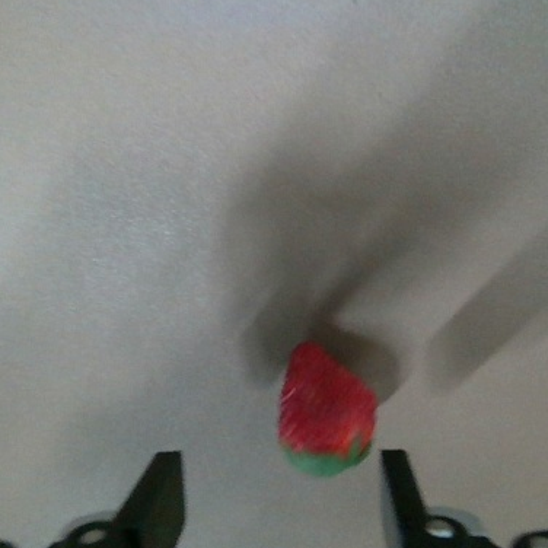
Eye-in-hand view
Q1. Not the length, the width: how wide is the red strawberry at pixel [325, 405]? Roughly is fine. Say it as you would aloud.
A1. one inch

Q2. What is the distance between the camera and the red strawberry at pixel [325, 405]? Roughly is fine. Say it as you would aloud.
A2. six inches

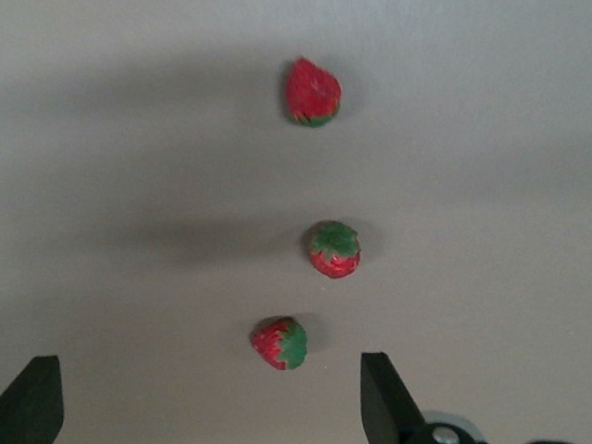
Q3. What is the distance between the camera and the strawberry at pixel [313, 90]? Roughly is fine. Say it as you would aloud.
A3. eleven inches

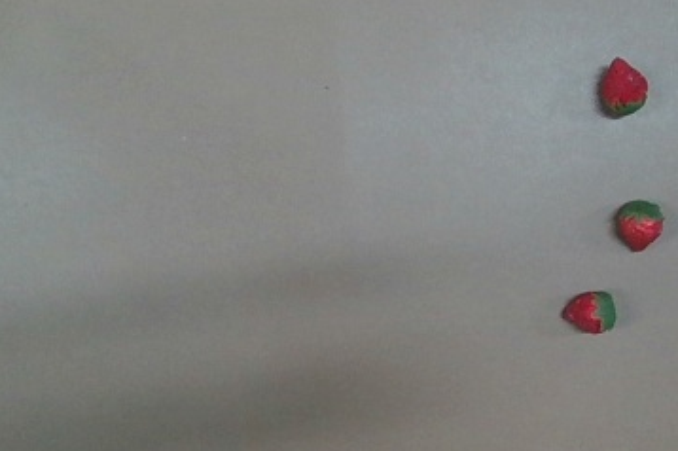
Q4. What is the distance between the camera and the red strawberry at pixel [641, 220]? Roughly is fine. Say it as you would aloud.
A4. twenty-one inches

